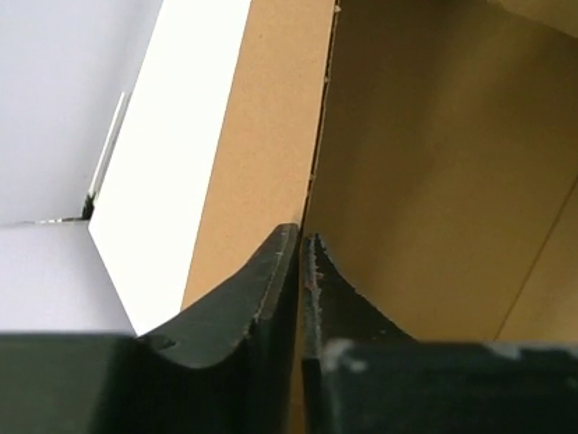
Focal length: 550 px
Checking pixel x=233, y=36 against pixel x=411, y=297, the one with less depth is pixel x=411, y=297.
The camera is separated from pixel x=32, y=165 by sixty-eight centimetres.
The distance between the lens and pixel x=494, y=113 is twenty-four centimetres.
The camera sees pixel x=352, y=316 at a depth of nine centimetres.
The distance separating pixel x=217, y=332 and pixel x=411, y=297 is roughly twenty-one centimetres.
